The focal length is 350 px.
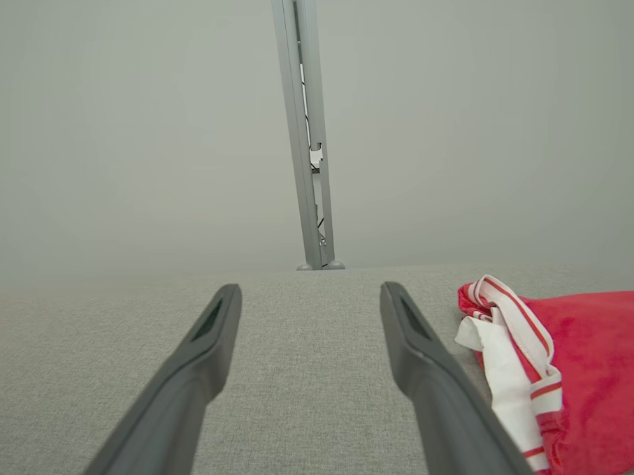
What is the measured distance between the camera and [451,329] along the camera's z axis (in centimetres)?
32.8

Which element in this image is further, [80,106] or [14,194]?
[14,194]

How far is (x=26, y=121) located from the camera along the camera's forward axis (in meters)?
0.703

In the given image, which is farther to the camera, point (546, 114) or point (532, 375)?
point (546, 114)

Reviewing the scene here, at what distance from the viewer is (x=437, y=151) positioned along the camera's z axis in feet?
2.241

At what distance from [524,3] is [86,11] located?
30.71 inches

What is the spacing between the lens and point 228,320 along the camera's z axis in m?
0.091

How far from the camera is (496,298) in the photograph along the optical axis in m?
0.296

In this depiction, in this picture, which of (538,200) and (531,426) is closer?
(531,426)

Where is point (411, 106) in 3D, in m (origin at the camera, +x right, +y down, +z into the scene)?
(0.178, -0.247, 0.655)

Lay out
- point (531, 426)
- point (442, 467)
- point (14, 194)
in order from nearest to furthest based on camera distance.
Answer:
point (442, 467) < point (531, 426) < point (14, 194)

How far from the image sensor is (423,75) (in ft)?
2.071

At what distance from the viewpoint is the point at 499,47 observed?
1.966ft

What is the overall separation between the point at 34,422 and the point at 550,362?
1.259 feet

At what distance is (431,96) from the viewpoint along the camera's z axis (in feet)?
2.113

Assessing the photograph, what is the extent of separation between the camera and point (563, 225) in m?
0.718

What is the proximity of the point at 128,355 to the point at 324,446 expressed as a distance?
0.213 meters

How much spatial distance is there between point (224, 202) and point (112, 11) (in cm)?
41.1

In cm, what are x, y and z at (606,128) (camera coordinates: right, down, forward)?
(53.0, -19.9, 63.2)

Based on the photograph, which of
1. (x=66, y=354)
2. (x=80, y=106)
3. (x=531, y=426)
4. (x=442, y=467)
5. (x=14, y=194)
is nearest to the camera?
(x=442, y=467)

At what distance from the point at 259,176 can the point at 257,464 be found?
1.906 ft

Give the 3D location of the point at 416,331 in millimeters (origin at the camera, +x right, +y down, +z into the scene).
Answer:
(26, 24, 91)

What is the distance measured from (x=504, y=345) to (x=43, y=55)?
0.900 m
